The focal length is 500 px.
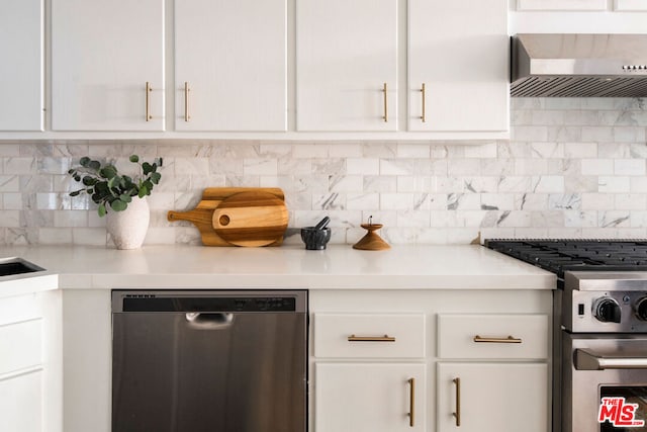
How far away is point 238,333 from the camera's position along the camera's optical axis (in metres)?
1.58

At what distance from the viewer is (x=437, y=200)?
7.56ft

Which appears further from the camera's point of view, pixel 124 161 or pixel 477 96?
pixel 124 161

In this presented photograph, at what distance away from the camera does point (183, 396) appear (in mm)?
1572

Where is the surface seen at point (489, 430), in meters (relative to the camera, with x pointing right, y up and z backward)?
(0.53, -0.68, -1.58)

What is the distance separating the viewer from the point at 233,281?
1.56 m

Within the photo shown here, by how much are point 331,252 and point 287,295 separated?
532mm

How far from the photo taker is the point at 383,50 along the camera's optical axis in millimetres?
1947

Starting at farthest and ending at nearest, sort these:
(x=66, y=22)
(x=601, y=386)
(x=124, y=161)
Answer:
(x=124, y=161)
(x=66, y=22)
(x=601, y=386)

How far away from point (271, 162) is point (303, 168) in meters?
0.15

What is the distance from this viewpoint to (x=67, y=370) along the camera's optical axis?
159cm

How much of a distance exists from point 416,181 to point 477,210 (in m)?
0.32

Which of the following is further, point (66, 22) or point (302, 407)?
point (66, 22)

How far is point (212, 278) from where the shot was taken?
5.10 feet

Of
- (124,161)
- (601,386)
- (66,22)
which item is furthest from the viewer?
(124,161)

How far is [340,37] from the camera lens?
76.5 inches

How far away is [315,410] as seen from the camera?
1.58 meters

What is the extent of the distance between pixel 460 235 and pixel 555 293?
0.75 metres

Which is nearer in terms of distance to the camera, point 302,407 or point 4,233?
point 302,407

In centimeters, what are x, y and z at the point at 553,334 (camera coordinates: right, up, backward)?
(72, -37, -158)

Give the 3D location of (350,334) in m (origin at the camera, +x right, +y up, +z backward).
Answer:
(0.08, -0.37, -1.58)

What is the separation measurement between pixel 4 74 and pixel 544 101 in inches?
89.4

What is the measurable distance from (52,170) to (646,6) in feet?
8.45
